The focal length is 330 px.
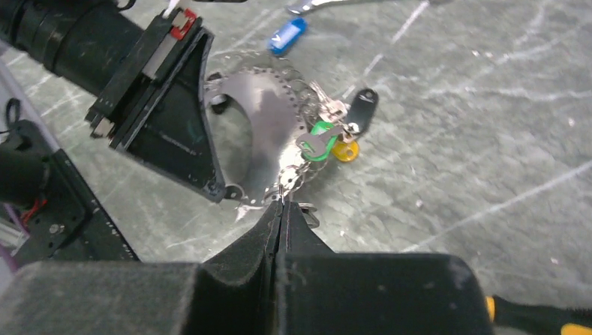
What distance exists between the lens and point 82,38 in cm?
19.0

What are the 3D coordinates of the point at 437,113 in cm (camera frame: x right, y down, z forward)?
(12.4, -4.7, 28.2)

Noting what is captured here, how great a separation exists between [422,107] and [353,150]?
0.07 meters

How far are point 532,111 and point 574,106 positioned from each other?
0.03m

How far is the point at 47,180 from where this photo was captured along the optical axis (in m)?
0.39

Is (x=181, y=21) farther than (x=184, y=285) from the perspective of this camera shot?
Yes

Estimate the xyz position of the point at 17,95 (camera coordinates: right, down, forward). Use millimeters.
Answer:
(-408, -106, 475)

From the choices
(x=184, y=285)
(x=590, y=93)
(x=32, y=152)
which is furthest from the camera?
(x=32, y=152)

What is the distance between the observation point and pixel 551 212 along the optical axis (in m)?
0.24

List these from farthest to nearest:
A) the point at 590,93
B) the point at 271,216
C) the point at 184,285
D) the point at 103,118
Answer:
the point at 590,93 > the point at 103,118 > the point at 271,216 > the point at 184,285

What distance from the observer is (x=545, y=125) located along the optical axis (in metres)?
0.25

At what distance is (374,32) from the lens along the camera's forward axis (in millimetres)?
323

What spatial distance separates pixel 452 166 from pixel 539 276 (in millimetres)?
98

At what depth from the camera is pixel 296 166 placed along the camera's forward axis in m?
0.29

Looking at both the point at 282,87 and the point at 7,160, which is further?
the point at 7,160

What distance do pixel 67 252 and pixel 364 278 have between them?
0.43m

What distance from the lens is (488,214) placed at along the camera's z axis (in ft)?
0.82

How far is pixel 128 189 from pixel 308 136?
0.723 feet

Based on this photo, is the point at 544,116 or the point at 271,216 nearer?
the point at 271,216

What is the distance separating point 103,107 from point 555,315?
30.7cm

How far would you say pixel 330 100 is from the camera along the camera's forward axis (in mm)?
313

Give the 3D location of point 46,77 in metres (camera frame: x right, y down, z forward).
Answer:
(-0.361, -0.130, 0.468)

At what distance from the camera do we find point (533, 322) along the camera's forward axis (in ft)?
0.69
